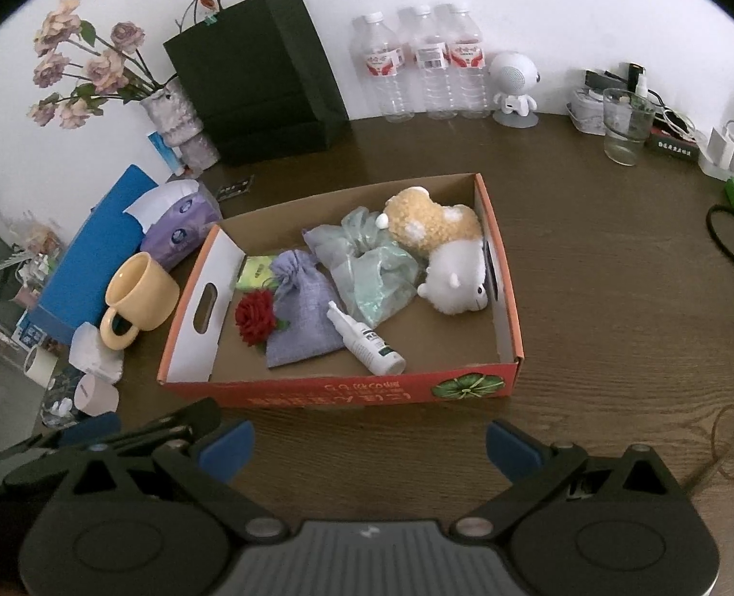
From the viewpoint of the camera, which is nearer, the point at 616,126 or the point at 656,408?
the point at 656,408

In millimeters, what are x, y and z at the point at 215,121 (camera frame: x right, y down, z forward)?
(-304, -365, 616)

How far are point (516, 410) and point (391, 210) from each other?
221 mm

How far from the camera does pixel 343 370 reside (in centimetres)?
34.2

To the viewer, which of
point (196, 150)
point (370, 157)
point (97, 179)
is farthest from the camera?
point (97, 179)

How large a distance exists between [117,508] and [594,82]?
0.735 metres

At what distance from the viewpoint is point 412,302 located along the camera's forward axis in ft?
1.213

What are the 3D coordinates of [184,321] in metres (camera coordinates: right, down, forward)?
(-0.202, 0.021, 0.360)

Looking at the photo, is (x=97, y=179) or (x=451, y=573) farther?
(x=97, y=179)

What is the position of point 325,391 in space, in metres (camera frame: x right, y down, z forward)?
(-0.033, 0.074, 0.279)

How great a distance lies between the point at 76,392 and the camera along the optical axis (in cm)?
37.2

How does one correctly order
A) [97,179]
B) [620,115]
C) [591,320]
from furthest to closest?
1. [97,179]
2. [620,115]
3. [591,320]

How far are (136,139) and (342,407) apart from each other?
3.209 ft

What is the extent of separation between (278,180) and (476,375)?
1.667ft

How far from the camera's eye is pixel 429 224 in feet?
1.115

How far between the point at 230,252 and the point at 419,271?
0.254 meters

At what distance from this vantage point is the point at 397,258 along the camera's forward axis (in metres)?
0.354

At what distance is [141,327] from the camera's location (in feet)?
1.497

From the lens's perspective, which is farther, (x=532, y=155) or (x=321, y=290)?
(x=532, y=155)

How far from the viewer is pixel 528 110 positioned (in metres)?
0.527

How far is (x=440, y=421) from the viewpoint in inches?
11.50

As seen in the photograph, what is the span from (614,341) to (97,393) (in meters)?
0.618

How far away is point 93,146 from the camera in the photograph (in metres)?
0.821
